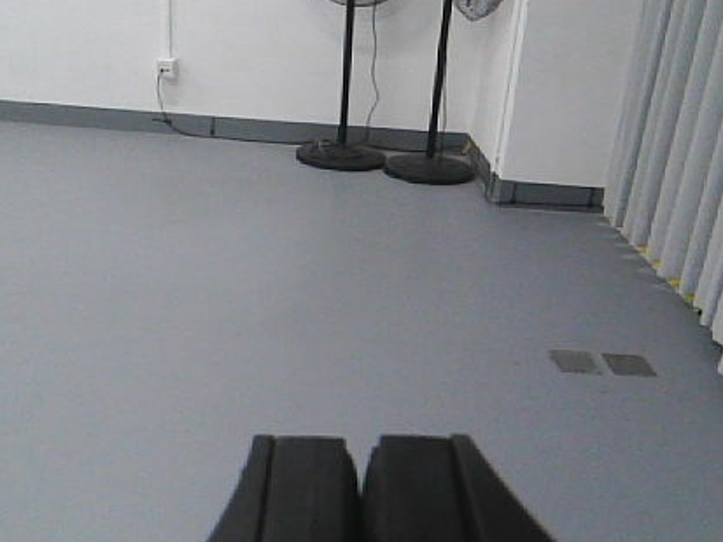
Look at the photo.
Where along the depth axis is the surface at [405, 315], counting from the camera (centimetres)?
Approximately 233.8 cm.
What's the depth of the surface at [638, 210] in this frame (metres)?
Around 2.895 m.
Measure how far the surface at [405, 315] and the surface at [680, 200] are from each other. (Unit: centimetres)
Close to 92.3 cm.
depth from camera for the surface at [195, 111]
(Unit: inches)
Looks like 155.6 in.
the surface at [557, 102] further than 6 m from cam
Nope
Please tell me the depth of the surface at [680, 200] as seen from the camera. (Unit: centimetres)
Its depth is about 257.8 cm.
